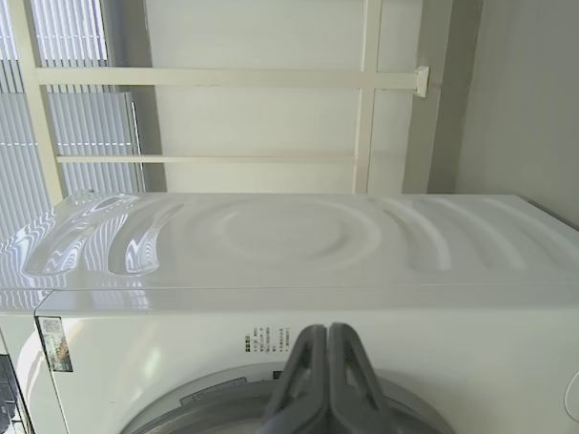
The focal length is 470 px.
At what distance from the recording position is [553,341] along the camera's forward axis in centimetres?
46.4

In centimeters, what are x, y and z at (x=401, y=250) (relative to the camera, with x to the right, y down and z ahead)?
(12.7, 3.8, 52.9)

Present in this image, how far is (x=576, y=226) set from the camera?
0.69 m

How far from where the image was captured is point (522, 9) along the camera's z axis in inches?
34.57

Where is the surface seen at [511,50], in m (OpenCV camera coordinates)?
(0.428, -0.321, 0.913)

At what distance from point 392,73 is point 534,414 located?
0.87 metres

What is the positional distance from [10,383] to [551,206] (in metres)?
0.79

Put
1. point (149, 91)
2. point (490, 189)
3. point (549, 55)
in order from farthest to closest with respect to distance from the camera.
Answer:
point (149, 91)
point (490, 189)
point (549, 55)

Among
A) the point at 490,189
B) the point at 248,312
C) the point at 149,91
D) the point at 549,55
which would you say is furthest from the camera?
the point at 149,91

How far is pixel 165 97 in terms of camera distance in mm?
1193

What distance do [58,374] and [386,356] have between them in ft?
1.06

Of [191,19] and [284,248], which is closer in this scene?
[284,248]

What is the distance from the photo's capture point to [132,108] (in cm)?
119.5

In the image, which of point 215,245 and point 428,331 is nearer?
point 428,331

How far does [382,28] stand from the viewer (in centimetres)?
118.0

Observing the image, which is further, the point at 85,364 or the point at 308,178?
the point at 308,178

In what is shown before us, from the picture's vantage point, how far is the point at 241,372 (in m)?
0.46

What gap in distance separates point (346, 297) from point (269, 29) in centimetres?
86.8

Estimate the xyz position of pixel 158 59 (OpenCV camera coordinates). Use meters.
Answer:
(-0.305, -0.367, 1.156)

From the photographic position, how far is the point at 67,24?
1.11 m

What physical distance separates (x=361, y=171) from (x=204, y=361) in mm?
860

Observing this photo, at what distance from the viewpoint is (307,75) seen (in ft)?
3.79

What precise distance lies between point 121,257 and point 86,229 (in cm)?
10.5
